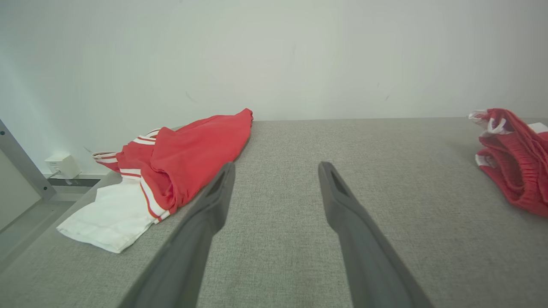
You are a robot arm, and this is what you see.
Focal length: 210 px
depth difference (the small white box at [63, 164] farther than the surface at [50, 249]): 49.9cm.
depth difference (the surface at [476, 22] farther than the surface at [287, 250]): 28.3cm.
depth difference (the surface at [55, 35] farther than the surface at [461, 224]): 34.3cm.
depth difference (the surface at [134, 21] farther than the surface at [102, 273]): 33.8cm.
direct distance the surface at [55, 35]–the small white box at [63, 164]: 43.8cm.
